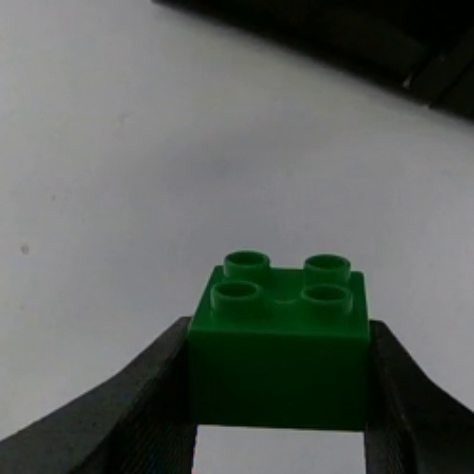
For the small green lego at (277,338), the width is thirty-one millimetres.
The small green lego at (277,338) sits one hundred twenty-eight millimetres from the camera.
